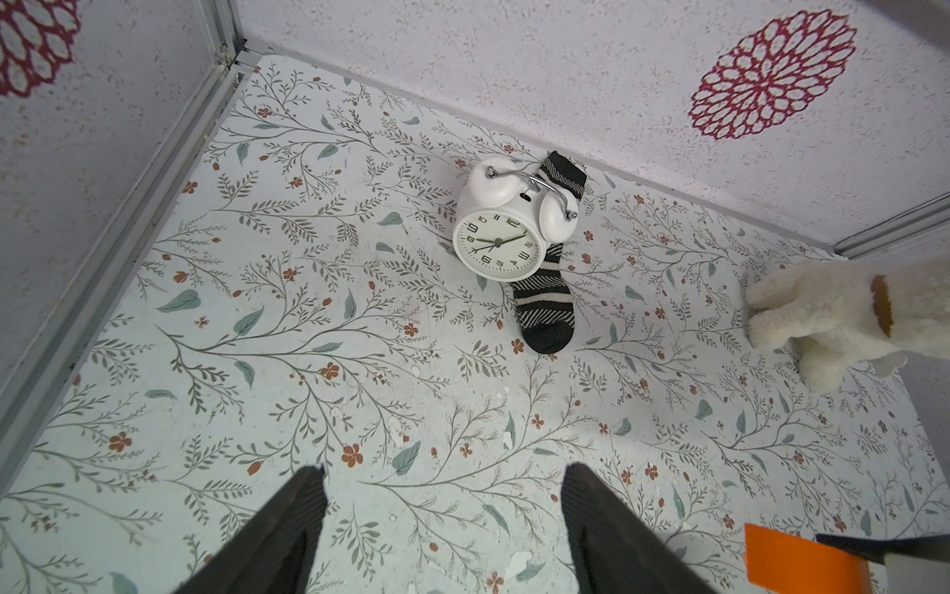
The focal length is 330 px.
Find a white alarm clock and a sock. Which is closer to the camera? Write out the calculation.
White alarm clock: at (516, 213), depth ~ 31.1 cm
Sock: at (542, 293), depth ~ 41.3 cm
Comparison: 31.1 < 41.3
Answer: white alarm clock
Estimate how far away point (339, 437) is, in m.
0.302
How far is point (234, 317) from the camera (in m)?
0.316
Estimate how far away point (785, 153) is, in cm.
54.2
